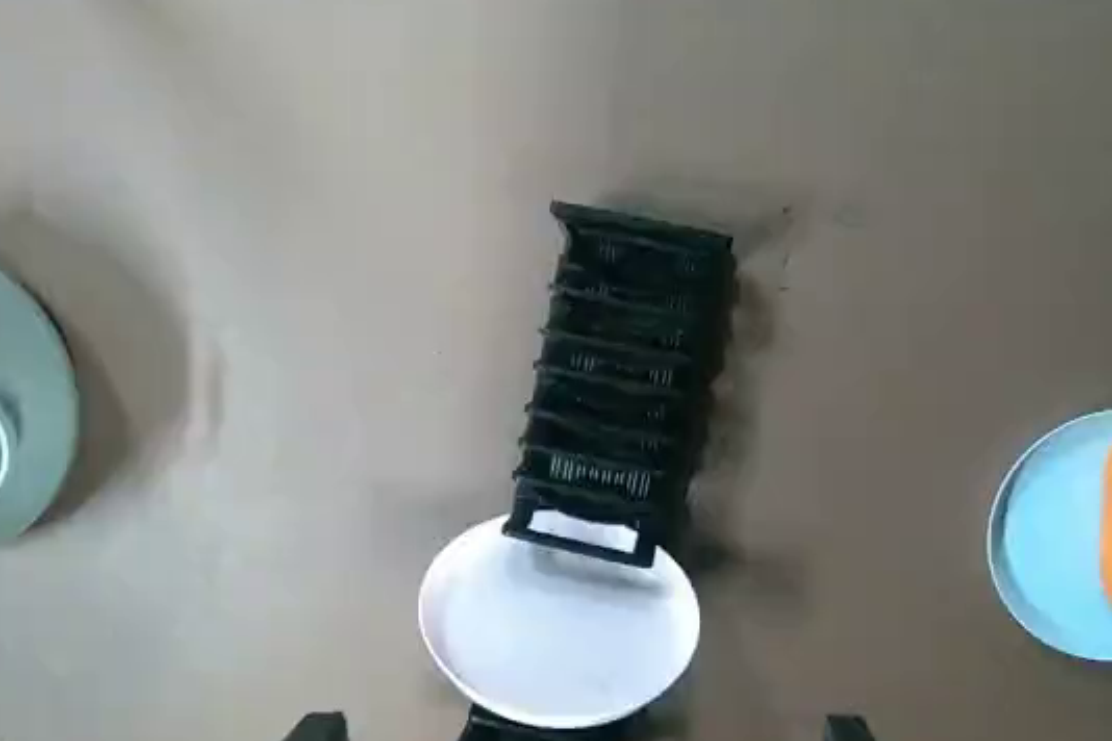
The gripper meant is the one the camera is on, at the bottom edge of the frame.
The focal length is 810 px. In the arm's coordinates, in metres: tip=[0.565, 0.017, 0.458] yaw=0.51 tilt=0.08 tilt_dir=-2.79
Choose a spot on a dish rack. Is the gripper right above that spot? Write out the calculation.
Dish rack: at (636, 334)
Where the gripper would land: (671, 455)
Error right in the image ~ -0.024 m
Error up in the image ~ 0.086 m
Image right, in the arm's axes = (cos(yaw), sin(yaw)) = (cos(0.51), sin(0.51)) = (0.873, 0.488)
Image up, in the arm's axes = (-sin(yaw), cos(yaw)) = (-0.488, 0.873)
Move = error right * image right + error up * image up = -0.024 * (0.873, 0.488) + 0.086 * (-0.488, 0.873) = (-0.063, 0.063) m
New position = tip + move = (0.565, 0.017) + (-0.063, 0.063) = (0.502, 0.080) m
Distance to move = sqrt((-0.063)**2 + 0.063**2) = 0.089 m
Lined up (within 0.02 m)? 0.089 >= 0.02, so no
